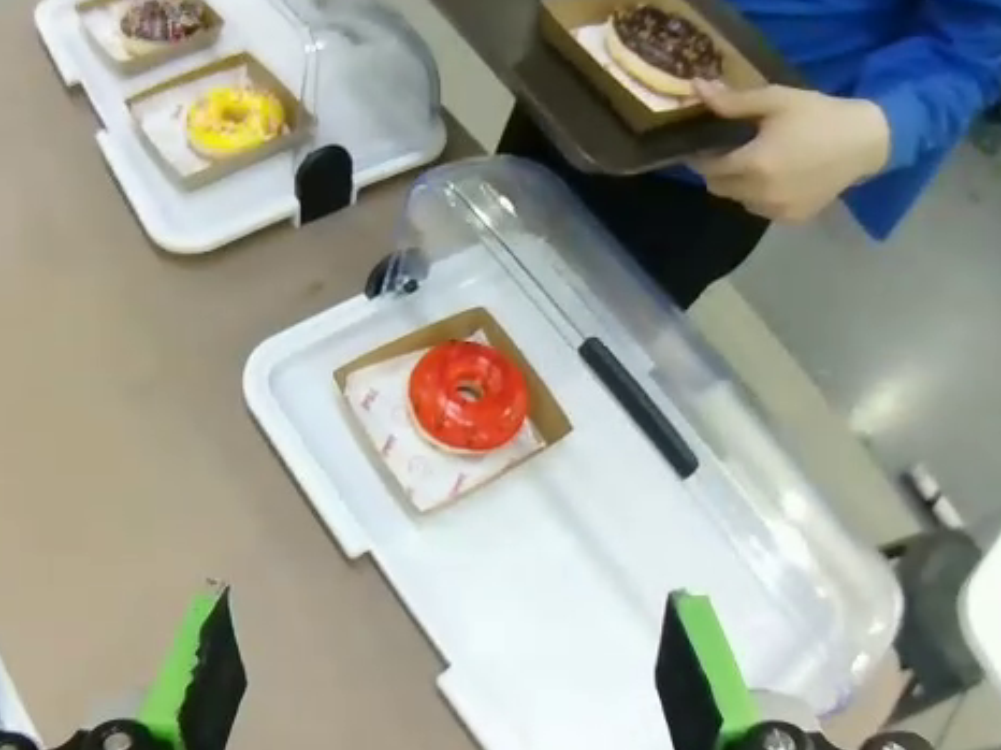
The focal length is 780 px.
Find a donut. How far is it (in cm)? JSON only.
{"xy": [467, 392], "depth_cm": 60.2}
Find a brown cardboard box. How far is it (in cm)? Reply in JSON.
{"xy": [127, 63], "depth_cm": 71.3}
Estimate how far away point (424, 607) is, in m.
0.524
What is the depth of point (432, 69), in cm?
64.8
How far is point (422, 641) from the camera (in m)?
0.527
